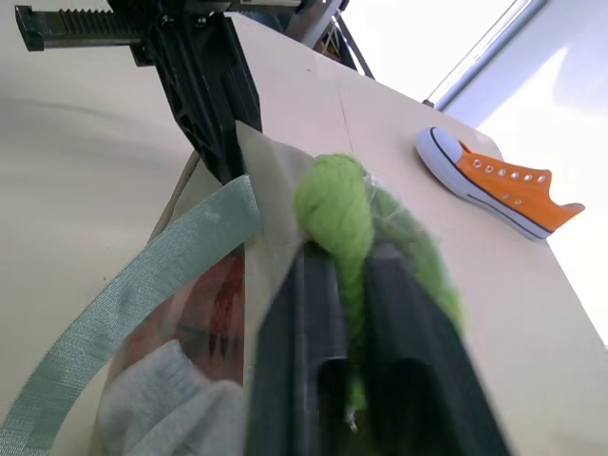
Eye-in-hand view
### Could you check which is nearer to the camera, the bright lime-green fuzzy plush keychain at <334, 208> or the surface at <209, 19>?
the bright lime-green fuzzy plush keychain at <334, 208>

